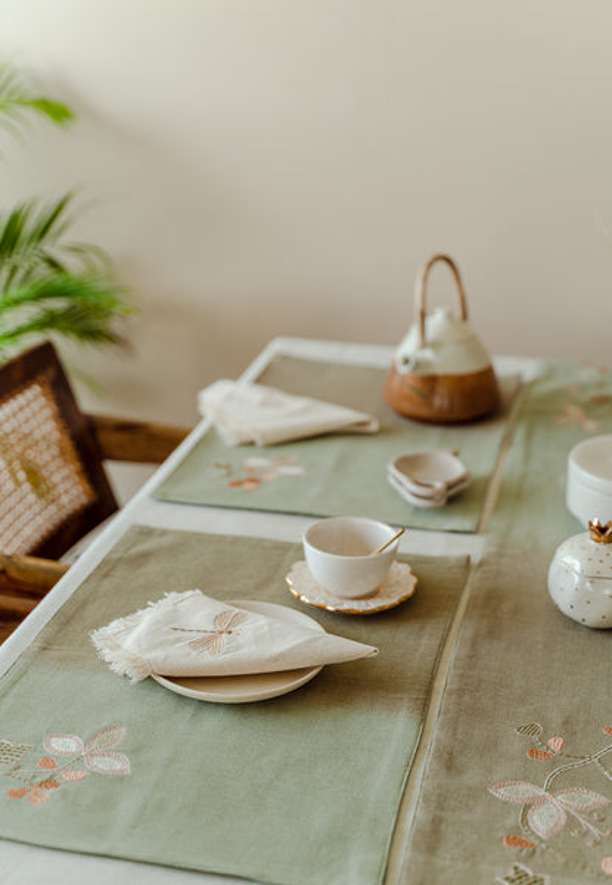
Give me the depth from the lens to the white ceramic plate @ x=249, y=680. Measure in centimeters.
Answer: 145.8 centimeters or so.
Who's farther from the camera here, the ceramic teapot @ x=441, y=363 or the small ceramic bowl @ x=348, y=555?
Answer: The ceramic teapot is further.
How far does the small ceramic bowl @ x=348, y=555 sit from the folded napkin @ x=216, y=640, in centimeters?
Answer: Best guess: 21.0 centimeters.
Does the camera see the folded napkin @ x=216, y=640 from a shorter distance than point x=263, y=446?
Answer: yes
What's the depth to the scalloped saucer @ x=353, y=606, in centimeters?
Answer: 155.9 centimeters from the camera.
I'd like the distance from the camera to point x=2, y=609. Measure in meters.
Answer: Its depth is about 1.692 meters.
